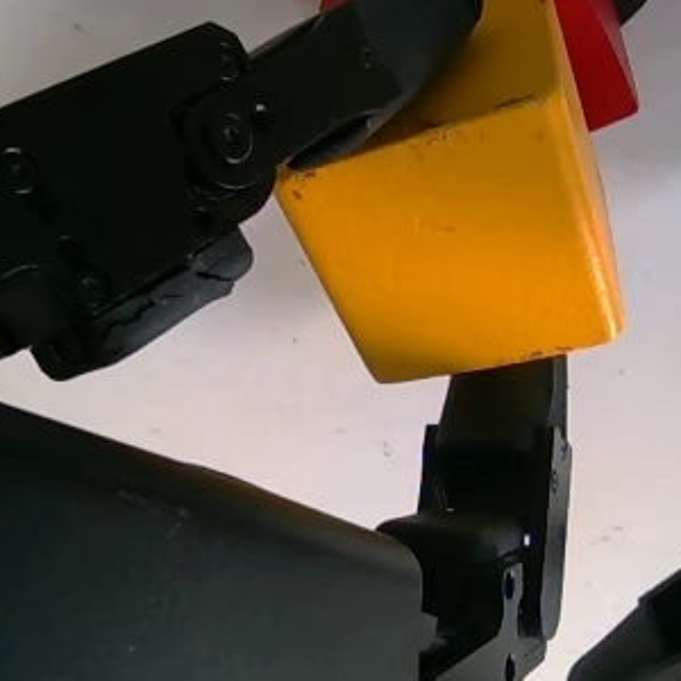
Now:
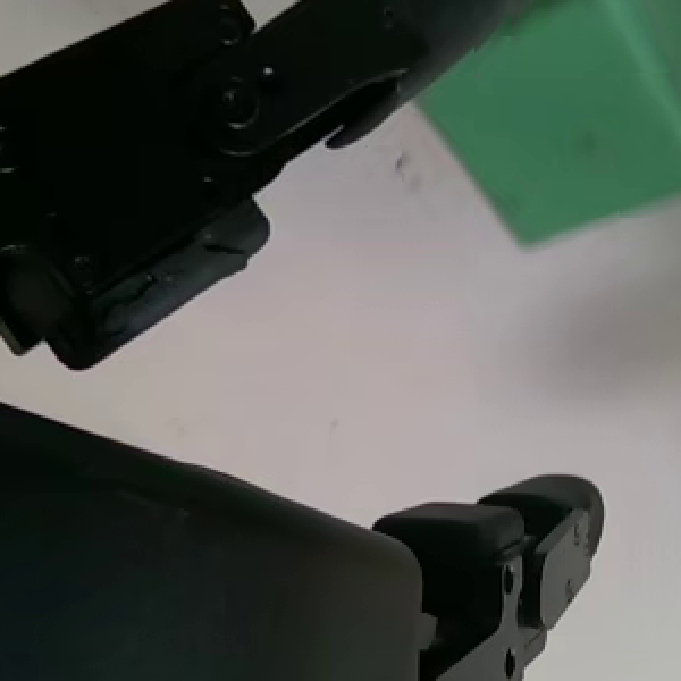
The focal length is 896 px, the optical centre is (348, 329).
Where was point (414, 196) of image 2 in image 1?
out of view
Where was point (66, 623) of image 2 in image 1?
on the gripper
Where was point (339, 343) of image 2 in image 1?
out of view
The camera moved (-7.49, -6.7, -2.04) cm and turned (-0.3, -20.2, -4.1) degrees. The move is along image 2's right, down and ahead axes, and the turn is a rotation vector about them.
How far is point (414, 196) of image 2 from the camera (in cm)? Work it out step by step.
In image 1: out of view, so can't triangulate
Depth ~ 26.4 cm
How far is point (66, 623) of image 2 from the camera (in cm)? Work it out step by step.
In image 1: it moves with the camera, so can't triangulate
Depth ~ 6.2 cm
